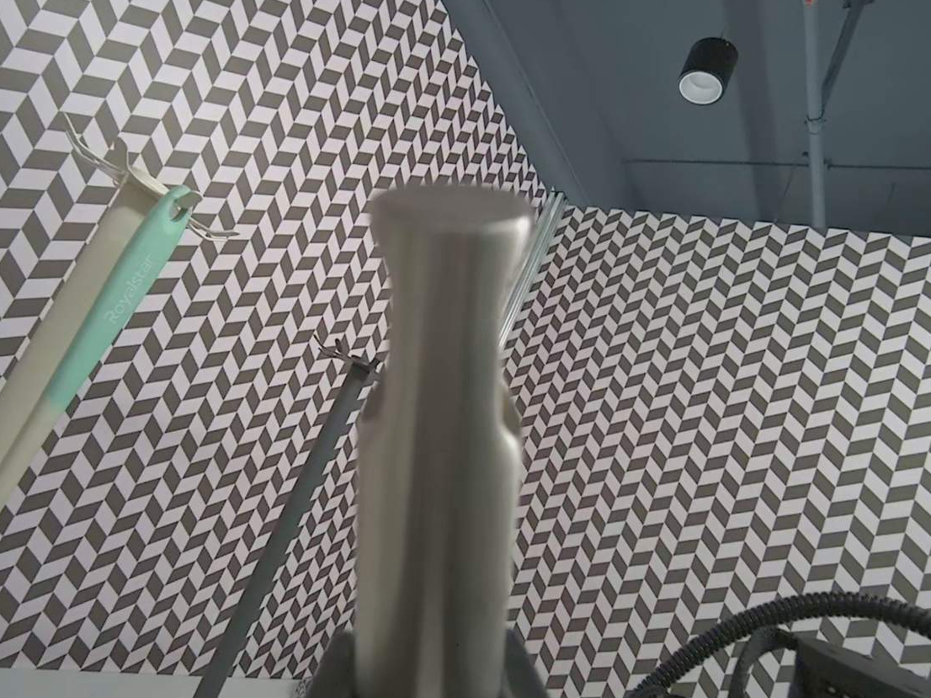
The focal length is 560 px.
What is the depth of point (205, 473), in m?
0.704
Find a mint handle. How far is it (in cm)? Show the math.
Position in the image: (99, 322)
Edges: (53, 405), (186, 189)
Size in the image = √((186 − 53)² + (405 − 189)²) = 254 px
Physical size ≈ 11.6 cm
Distance from the camera = focal length × physical size ÷ size in the image = 560 × 11.6 ÷ 254 = 25.6 cm
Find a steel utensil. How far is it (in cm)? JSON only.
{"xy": [444, 393], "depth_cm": 5.9}
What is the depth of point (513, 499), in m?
0.065
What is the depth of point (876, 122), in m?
2.382
